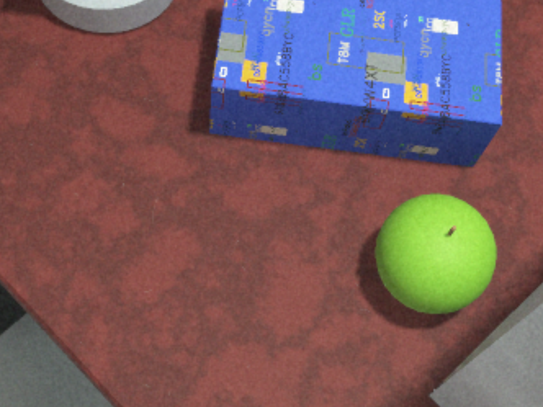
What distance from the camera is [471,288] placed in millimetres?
506

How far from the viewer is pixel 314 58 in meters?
0.539

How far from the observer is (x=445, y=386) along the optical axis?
0.501 metres

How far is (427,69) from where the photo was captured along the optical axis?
54.2 centimetres

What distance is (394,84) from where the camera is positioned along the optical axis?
1.761 ft

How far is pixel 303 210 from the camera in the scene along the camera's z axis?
569 mm

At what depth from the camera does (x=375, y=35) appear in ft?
1.800
